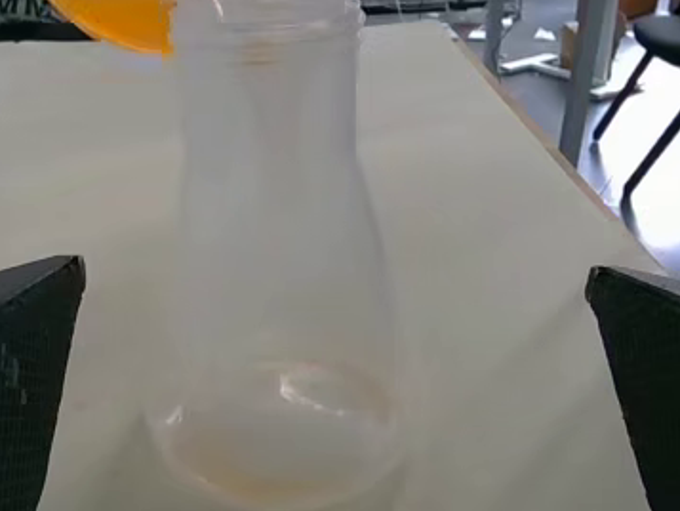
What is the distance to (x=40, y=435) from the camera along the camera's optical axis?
80mm

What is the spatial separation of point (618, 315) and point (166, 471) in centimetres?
16.5

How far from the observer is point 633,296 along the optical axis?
3.72 inches

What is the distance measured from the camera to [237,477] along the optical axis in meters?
0.223

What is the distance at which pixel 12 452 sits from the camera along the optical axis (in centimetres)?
7.2

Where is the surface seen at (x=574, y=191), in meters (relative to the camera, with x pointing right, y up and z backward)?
(0.125, 0.034, -0.413)

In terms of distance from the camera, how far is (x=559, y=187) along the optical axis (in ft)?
1.373

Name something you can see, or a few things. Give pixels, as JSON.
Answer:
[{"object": "orange liquid", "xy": [119, 6]}]

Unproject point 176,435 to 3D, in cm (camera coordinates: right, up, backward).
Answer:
(-5.2, -5.7, -23.6)

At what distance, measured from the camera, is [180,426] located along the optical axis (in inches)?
9.44

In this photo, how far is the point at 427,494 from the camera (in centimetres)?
22.2

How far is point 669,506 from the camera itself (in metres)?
0.085
